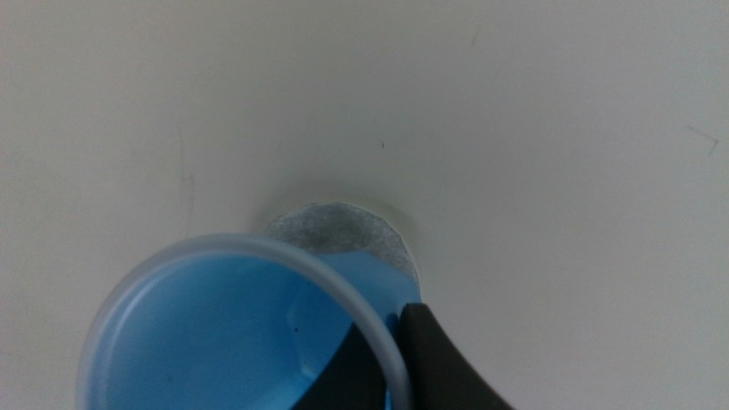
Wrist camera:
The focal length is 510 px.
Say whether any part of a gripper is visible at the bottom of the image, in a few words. Yes, dark gripper fingers are visible.
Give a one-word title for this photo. Cup
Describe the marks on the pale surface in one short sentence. It has a few thin, faint scratches and small dark marks.
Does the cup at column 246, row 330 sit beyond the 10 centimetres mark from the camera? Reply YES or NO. YES
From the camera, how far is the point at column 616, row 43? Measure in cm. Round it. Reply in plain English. 22 centimetres.
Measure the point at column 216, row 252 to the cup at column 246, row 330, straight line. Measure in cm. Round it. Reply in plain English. Roughly 9 centimetres in a straight line.
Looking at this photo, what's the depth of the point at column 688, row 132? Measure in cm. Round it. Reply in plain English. Roughly 21 centimetres from the viewpoint.
